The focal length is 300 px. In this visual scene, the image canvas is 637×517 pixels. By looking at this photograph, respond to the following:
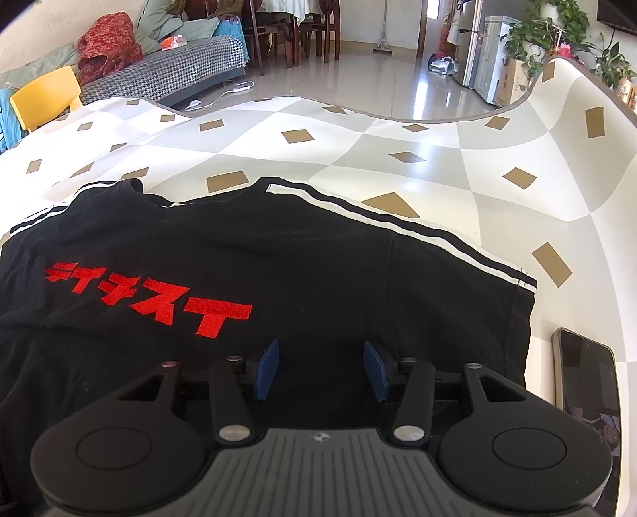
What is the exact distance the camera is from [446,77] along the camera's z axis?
91.72 inches

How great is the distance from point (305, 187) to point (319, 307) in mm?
137

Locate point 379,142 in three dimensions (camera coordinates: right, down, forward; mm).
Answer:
(97, -220, 448)

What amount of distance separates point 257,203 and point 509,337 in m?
0.225

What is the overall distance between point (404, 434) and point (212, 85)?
6.560 feet

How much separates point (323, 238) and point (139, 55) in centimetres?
178.2

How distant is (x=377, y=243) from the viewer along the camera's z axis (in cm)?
21.9

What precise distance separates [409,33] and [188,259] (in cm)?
476.0

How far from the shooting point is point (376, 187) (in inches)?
11.30

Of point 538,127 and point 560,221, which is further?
point 538,127

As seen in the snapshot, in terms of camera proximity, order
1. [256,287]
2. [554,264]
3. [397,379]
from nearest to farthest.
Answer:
[397,379] < [256,287] < [554,264]

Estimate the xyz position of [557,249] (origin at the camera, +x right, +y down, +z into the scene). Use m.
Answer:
(0.248, -0.029, 0.237)

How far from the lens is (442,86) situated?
80.45 inches

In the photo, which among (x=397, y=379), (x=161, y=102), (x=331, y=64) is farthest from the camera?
(x=331, y=64)

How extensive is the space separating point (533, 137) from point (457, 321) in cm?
41.8

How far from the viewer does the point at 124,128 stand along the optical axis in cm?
60.9

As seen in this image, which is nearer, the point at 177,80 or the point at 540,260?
the point at 540,260

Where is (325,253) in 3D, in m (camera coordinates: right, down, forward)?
(0.003, -0.017, 0.213)

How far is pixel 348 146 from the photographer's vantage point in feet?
1.399

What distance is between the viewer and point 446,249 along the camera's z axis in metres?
0.221

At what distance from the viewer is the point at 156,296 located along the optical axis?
189 millimetres

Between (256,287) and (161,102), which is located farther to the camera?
(161,102)

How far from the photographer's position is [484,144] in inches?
16.86
